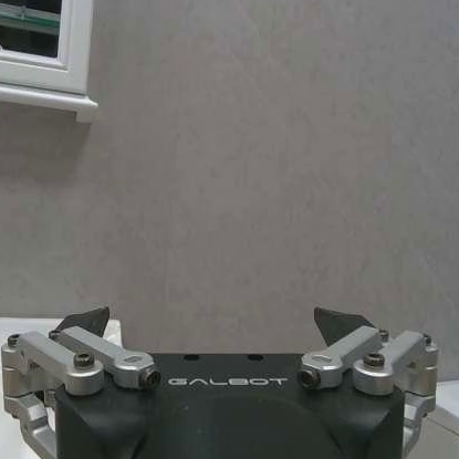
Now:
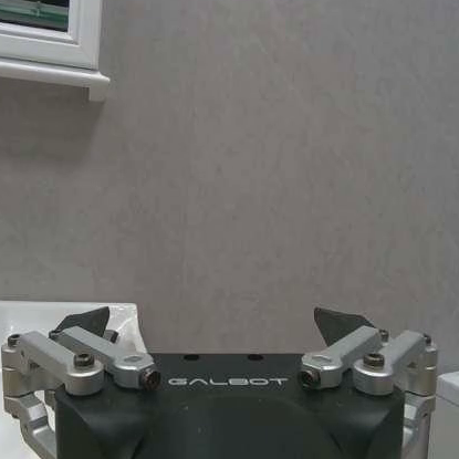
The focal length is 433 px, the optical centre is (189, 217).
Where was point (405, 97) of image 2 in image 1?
[380, 122]
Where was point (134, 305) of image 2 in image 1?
[118, 322]
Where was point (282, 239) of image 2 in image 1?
[262, 257]
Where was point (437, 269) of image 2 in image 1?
[409, 286]
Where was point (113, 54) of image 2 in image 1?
[100, 77]
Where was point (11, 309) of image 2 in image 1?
out of view
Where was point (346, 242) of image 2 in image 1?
[323, 260]
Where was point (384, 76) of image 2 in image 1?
[360, 102]
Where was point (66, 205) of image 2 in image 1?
[52, 223]
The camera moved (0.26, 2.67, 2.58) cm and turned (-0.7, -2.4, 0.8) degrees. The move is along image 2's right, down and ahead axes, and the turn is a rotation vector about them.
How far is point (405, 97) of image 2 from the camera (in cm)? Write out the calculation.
Same point in image 1: (380, 122)
Lens distortion: small
Without the rotation = (380, 122) rotated by (0.7, 2.4, -0.8) degrees = (401, 112)
Disparity in y = 112 - 97 = 15 px
Pixels from centre = 112 - 217 = -105 px
Depth = (focal length * move down - pixels from centre * move ahead) / disparity = (433 * 2.67 - (-105) * 2.58) / 15 = (1156.11 - (-270.9)) / 15 = 1427.01 / 15 = 95.1 cm
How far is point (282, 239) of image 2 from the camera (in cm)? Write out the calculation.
Same point in image 1: (262, 257)
Lens distortion: small
Without the rotation = (262, 257) rotated by (0.7, 2.4, -0.8) degrees = (281, 251)
Disparity in y = 251 - 239 = 12 px
Pixels from centre = 251 - 217 = 34 px
Depth = (focal length * move down - pixels from centre * move ahead) / disparity = (433 * 2.67 - 34 * 2.58) / 12 = (1156.11 - 87.72) / 12 = 1068.39 / 12 = 89.0 cm
